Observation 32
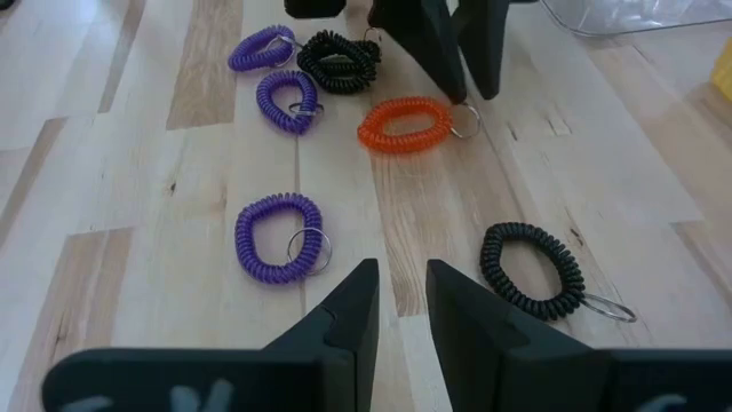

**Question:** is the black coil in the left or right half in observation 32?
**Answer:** right

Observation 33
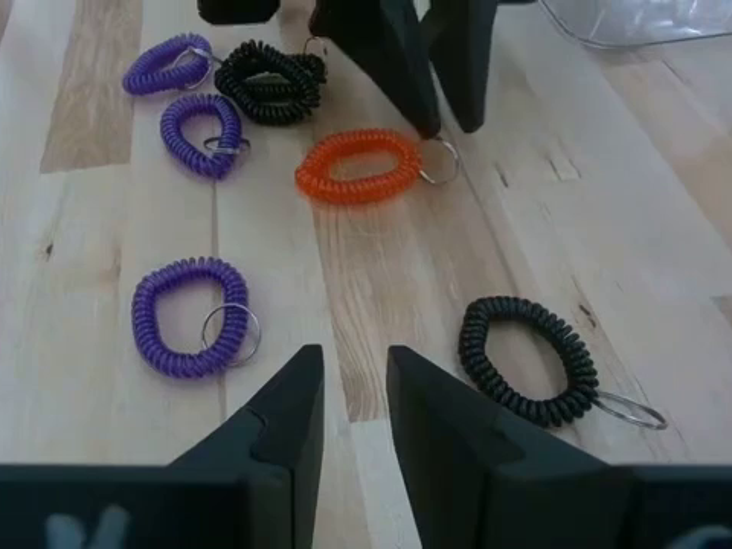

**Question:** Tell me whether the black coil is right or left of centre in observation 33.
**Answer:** right

